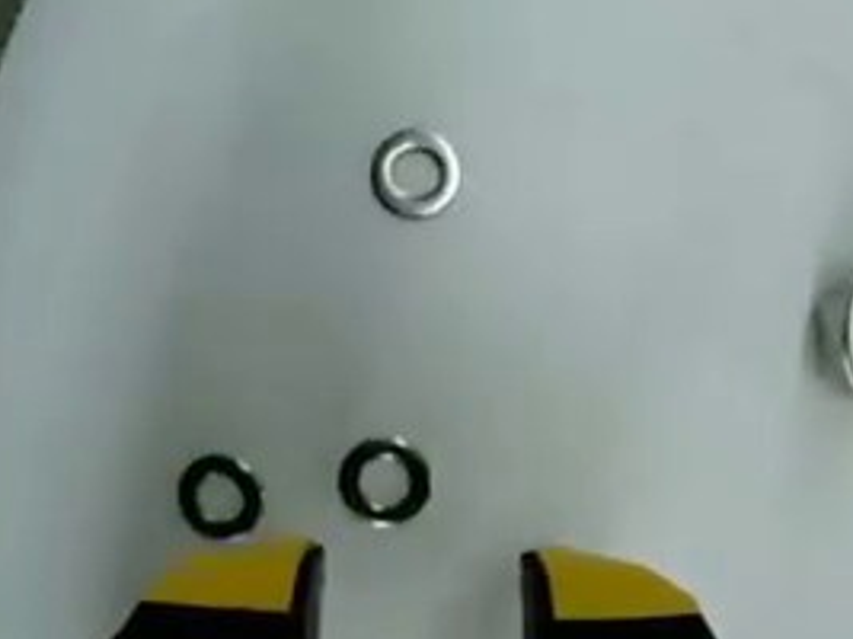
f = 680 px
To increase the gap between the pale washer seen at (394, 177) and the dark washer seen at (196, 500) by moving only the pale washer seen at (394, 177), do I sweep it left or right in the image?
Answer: right
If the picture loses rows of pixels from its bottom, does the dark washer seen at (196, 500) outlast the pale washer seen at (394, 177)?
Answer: no
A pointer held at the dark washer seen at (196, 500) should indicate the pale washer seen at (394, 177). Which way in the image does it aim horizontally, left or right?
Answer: right
